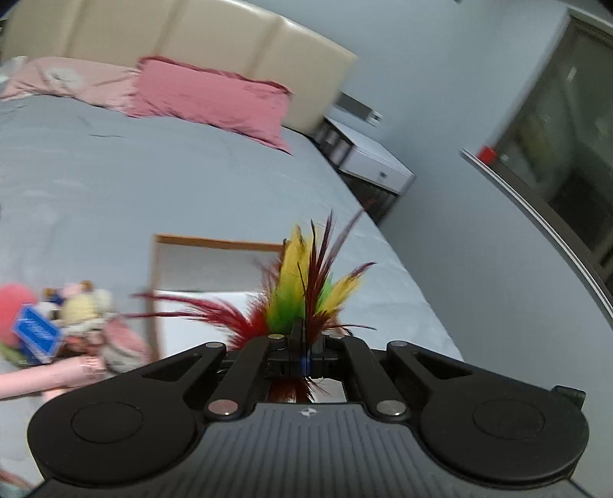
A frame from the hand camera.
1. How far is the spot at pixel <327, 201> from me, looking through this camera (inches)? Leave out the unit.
35.9
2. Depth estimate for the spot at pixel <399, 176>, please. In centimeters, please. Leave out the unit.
142.5
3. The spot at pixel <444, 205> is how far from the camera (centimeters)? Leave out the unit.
140.5
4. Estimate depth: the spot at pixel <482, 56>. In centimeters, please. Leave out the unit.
118.7
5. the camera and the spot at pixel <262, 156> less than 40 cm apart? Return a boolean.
False
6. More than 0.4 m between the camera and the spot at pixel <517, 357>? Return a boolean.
True
